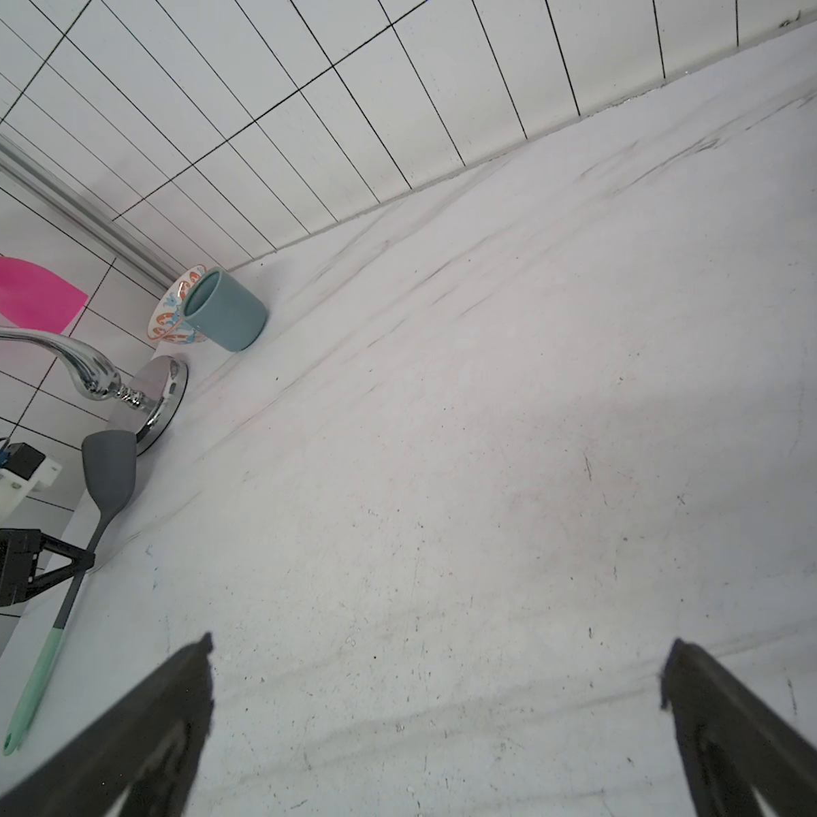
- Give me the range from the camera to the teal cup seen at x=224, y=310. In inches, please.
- 21 in
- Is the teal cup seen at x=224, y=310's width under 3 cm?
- No
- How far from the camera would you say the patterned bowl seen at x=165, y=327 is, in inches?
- 26 in
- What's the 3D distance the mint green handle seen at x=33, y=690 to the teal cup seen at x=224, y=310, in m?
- 0.42 m
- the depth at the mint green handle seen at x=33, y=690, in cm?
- 48 cm
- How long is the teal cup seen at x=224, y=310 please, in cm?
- 10 cm
